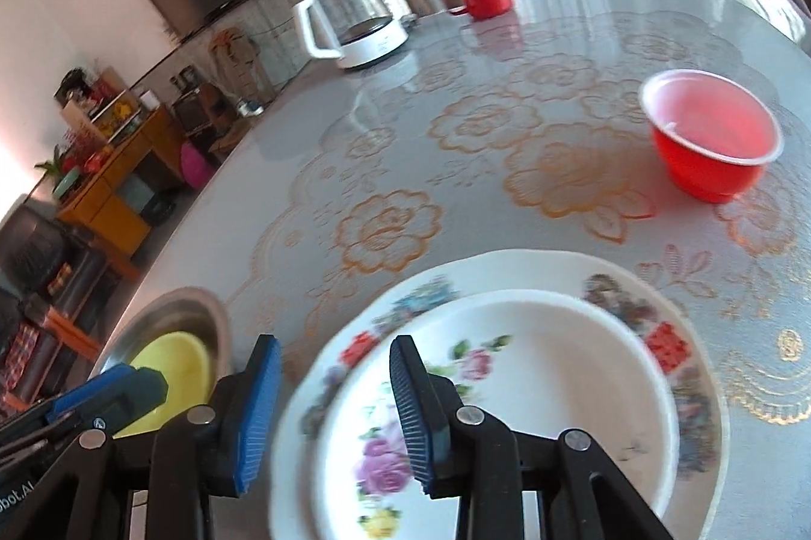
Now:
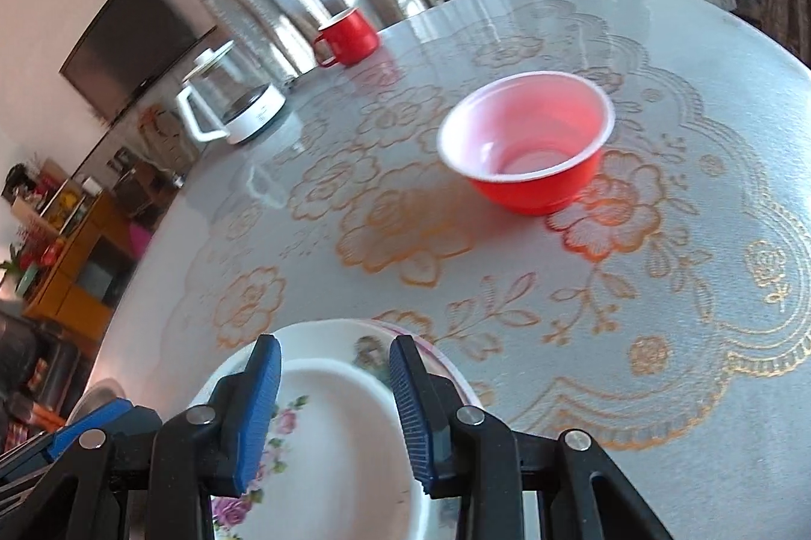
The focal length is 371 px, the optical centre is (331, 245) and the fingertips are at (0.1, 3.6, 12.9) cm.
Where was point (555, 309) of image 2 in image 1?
[727, 289]
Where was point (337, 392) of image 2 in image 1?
[561, 332]
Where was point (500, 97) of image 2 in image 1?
[683, 85]
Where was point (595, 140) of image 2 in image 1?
[773, 148]
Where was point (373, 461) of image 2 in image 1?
[599, 406]
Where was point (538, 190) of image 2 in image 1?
[731, 176]
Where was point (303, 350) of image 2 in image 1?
[504, 281]
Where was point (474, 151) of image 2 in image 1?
[665, 124]
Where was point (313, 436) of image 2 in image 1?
[515, 382]
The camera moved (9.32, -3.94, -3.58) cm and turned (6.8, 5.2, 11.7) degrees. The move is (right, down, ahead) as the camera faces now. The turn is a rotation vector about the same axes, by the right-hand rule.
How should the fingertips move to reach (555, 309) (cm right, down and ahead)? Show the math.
In image 1: (727, 289)
Lens distortion: too large to triangulate
Estimated depth ≈ 16.7 cm
Right of the camera ≈ 11.7 cm
Down from the camera ≈ 3.4 cm
From the fingertips = (right, down, depth) - fingertips = (11.7, 3.4, 16.7) - (0.1, 3.6, 12.9) = (11.6, -0.2, 3.8) cm
Between the fingers? no
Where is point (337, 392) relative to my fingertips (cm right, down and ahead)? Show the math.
In image 1: (561, 332)
Lens distortion: too large to triangulate
Estimated depth ≈ 17.6 cm
Right of the camera ≈ 0.3 cm
Down from the camera ≈ 7.4 cm
From the fingertips = (right, down, depth) - fingertips = (0.3, 7.4, 17.6) - (0.1, 3.6, 12.9) = (0.2, 3.8, 4.7) cm
Between the fingers? no
